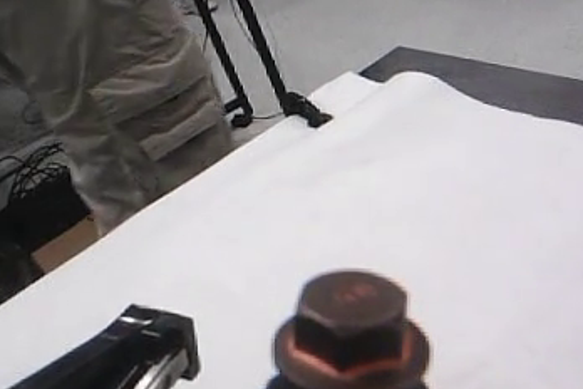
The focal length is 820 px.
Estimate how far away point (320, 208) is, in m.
0.68
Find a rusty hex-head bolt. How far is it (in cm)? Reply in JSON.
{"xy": [350, 341], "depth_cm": 9.9}
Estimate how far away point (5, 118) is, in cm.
307.0
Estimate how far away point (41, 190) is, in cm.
208.7
